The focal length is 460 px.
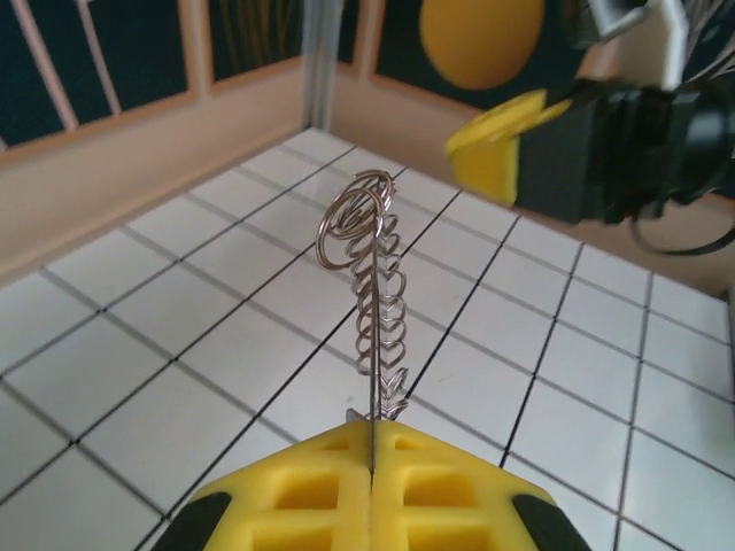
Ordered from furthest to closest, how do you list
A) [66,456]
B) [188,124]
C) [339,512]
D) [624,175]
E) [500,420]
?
[188,124]
[500,420]
[66,456]
[624,175]
[339,512]

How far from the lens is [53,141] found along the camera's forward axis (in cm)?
47.6

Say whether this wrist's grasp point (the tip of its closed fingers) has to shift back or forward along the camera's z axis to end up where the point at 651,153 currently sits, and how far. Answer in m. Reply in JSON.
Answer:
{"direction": "forward", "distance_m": 0.111}

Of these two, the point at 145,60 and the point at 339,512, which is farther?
the point at 145,60

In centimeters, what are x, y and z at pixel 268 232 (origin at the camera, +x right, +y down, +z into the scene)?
(-12.5, -5.9, 58.5)

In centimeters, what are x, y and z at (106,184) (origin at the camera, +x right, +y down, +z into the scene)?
(-31.6, -11.5, 55.1)

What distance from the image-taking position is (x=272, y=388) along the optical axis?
1.370 feet

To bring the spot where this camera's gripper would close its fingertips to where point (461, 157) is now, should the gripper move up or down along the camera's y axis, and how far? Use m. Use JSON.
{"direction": "up", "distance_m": 0.097}

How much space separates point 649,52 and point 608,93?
0.03 metres

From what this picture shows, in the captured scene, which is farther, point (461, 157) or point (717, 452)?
point (717, 452)

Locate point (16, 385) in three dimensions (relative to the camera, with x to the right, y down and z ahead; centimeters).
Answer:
(-29.7, 9.1, 38.3)

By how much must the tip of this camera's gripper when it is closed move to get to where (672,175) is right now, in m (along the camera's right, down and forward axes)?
(0.140, -0.082, 0.113)

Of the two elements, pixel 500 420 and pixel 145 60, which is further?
pixel 145 60

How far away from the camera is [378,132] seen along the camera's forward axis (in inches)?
32.31

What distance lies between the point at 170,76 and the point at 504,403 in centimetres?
54.9

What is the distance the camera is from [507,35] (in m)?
0.64

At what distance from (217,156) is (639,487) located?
672 mm

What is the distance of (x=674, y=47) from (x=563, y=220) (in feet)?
0.29

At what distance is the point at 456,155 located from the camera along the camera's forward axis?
241 mm

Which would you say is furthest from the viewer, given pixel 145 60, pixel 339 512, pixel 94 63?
pixel 145 60

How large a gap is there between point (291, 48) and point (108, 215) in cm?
39.7

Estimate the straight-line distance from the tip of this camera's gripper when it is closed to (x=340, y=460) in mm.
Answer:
21

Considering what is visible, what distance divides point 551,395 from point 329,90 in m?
0.64

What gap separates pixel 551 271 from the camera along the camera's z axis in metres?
0.61

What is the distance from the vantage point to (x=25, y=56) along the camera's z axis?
421mm

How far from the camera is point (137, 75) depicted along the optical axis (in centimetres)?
52.6

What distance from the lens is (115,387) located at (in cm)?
39.6
